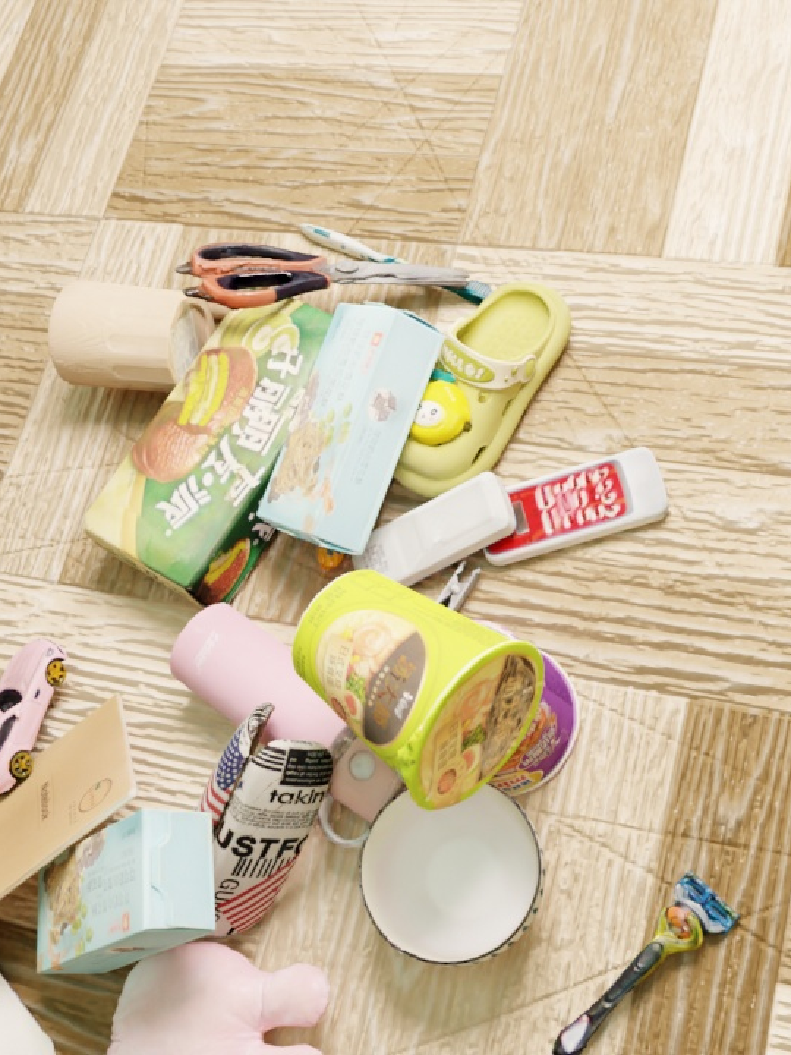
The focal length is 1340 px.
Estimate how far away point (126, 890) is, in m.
0.845
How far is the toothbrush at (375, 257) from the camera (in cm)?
107.9
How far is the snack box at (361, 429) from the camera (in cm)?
96.0
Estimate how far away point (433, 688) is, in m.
0.740
